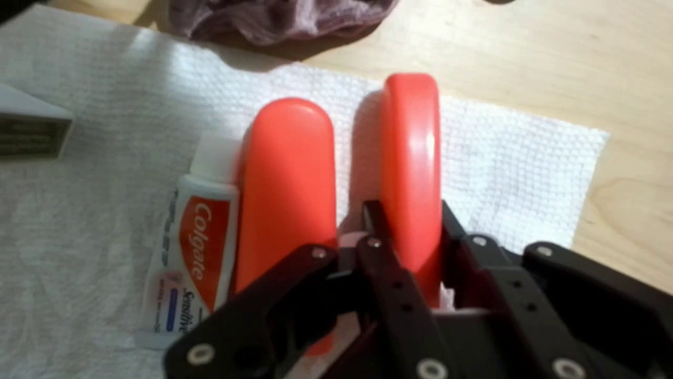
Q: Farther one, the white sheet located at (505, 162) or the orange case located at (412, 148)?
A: The white sheet.
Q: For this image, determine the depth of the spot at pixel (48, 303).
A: 17.6 cm.
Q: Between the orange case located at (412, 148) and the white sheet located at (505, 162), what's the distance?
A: 7.5 cm.
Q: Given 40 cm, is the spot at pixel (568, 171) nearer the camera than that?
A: Yep.
